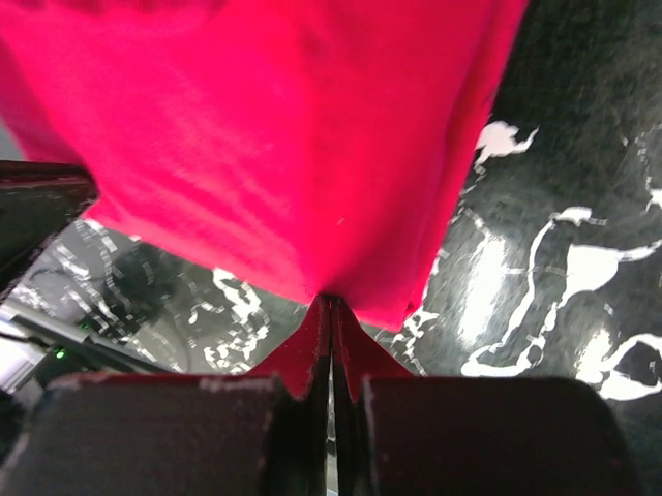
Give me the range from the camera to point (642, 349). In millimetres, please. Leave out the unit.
129

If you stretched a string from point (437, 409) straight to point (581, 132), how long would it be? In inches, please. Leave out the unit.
3.4

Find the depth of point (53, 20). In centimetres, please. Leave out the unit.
12.2

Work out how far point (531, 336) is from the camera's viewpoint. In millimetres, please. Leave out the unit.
146

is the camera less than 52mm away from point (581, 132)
Nope

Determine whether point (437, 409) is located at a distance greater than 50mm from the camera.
Nope

